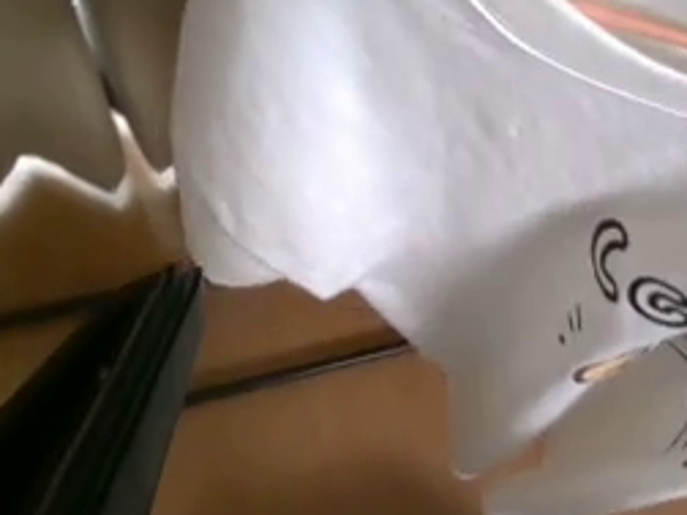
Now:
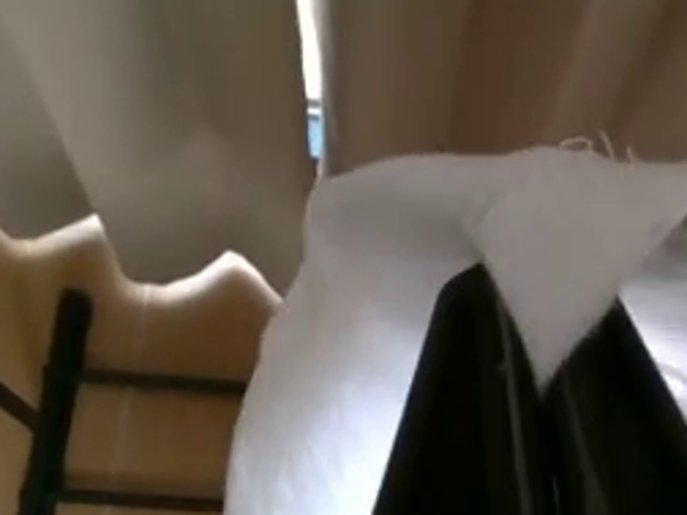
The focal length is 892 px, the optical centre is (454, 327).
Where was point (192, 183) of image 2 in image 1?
out of view
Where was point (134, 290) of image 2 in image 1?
out of view
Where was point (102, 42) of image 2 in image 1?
out of view
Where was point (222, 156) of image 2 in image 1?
out of view
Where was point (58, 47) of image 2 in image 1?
out of view
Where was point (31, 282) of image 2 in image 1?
out of view
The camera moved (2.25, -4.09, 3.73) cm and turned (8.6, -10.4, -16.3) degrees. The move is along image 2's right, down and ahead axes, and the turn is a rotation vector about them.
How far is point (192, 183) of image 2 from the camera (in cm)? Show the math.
Match in image 1: out of view, so can't triangulate
Estimated depth ≈ 111.4 cm
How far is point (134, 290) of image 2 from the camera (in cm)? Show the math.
Match in image 1: out of view, so can't triangulate
Estimated depth ≈ 131.3 cm
